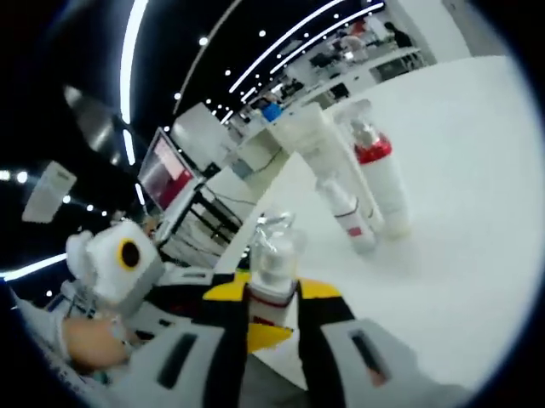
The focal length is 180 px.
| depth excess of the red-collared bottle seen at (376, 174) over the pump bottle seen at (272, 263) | 5 cm. |
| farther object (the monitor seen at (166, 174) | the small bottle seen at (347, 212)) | The monitor. |
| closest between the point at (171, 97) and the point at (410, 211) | The point at (410, 211). |
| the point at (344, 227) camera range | 19 cm. |
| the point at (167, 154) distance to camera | 53 cm. |
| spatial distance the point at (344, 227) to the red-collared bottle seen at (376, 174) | 7 cm. |
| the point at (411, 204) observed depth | 20 cm. |
